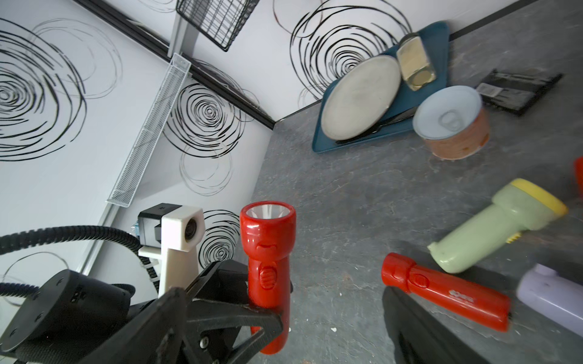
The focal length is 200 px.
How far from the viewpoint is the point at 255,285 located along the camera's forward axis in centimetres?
16.3

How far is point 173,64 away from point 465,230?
0.80 metres

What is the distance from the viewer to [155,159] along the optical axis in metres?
0.67

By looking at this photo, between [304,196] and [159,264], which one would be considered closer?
[159,264]

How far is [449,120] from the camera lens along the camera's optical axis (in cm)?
26.9

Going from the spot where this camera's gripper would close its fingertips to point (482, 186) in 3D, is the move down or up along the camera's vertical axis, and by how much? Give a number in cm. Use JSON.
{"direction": "up", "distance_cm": 4.4}

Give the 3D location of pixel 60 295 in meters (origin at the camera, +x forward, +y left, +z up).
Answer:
(0.157, 0.173, -0.082)

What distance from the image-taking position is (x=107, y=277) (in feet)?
1.94

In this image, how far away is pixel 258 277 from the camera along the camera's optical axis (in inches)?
6.30

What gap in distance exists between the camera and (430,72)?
0.35 m

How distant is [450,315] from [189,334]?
0.29 meters

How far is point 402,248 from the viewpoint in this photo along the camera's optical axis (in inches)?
12.37

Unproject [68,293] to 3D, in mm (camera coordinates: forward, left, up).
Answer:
(160, 171, -83)

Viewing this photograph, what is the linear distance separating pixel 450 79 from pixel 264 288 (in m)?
0.43

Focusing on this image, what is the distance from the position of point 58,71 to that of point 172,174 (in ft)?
1.22

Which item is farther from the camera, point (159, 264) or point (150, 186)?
point (150, 186)

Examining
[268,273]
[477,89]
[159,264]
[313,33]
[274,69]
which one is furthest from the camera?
[274,69]

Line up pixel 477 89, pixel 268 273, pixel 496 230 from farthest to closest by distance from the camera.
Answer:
pixel 477 89 > pixel 496 230 > pixel 268 273

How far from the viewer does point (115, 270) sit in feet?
1.97

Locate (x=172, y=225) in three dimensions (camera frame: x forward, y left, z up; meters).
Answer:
(0.168, 0.093, -0.034)

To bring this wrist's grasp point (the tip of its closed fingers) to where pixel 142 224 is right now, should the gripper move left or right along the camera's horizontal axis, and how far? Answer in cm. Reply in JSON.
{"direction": "left", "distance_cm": 12.5}

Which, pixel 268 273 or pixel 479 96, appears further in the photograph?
pixel 479 96

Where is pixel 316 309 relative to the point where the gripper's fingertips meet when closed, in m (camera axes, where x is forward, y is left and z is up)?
(0.299, -0.060, -0.181)

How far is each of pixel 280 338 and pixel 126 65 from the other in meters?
0.81

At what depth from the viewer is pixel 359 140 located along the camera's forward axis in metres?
0.45

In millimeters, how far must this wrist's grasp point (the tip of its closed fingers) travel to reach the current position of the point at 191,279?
144

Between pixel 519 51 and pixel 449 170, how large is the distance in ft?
0.59
